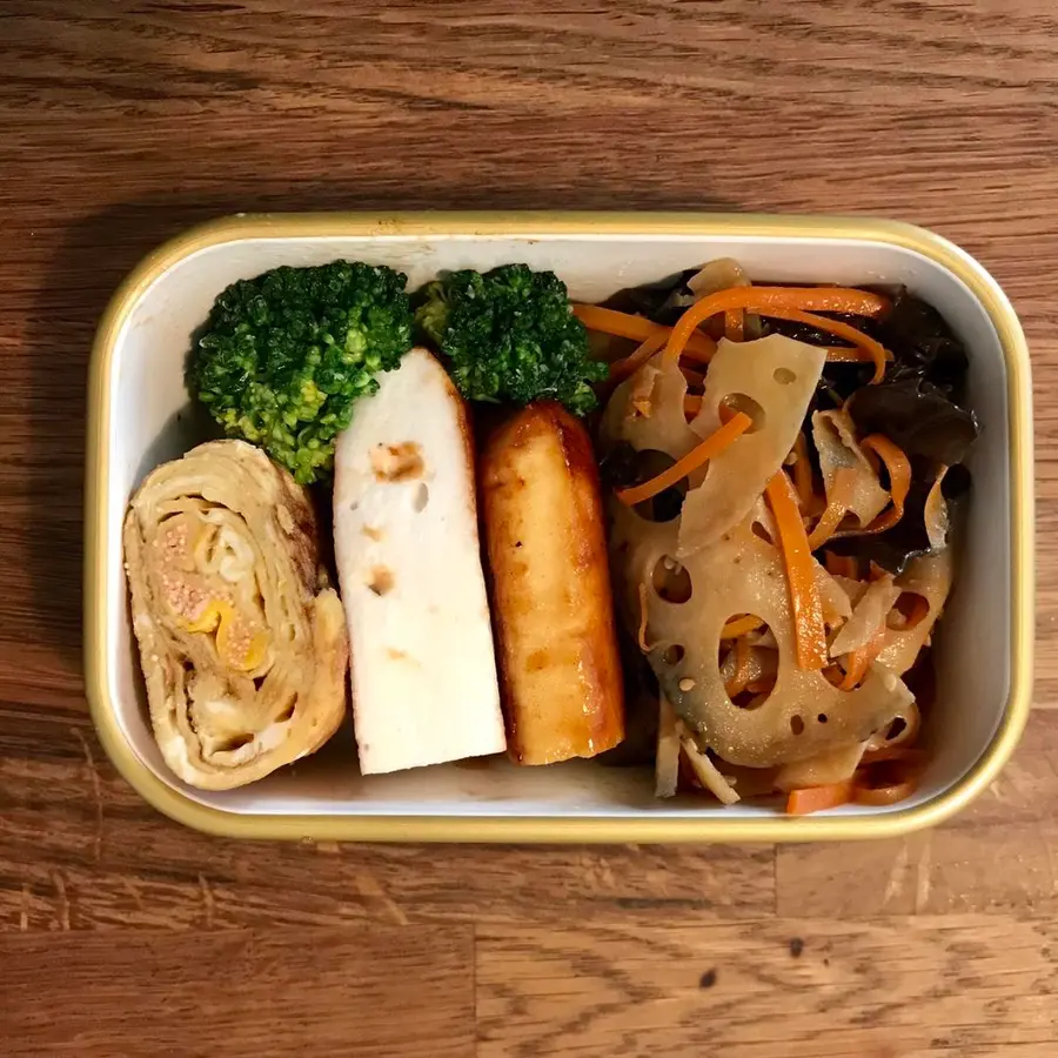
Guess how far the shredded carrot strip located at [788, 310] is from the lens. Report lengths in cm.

29.6

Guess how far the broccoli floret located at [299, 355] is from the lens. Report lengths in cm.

29.1

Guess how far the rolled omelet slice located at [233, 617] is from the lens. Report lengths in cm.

28.5

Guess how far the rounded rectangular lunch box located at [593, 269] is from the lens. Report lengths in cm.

29.8

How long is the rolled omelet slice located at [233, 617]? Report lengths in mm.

60

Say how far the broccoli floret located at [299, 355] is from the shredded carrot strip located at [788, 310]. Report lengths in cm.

8.9

